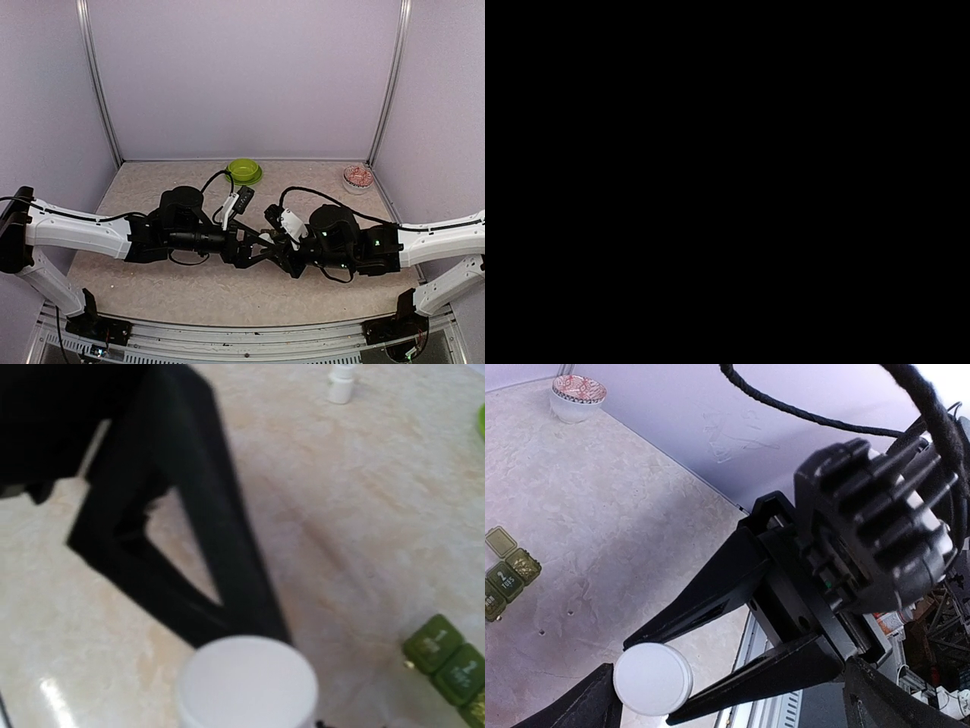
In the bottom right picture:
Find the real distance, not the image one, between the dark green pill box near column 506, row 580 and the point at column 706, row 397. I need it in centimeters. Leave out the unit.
54.5
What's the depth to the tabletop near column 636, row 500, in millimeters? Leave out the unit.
426
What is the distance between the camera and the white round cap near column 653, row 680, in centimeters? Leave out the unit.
8.4
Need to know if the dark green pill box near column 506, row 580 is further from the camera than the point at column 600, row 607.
No.
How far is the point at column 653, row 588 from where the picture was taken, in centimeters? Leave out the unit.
34.5
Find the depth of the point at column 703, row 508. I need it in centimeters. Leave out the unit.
52.2
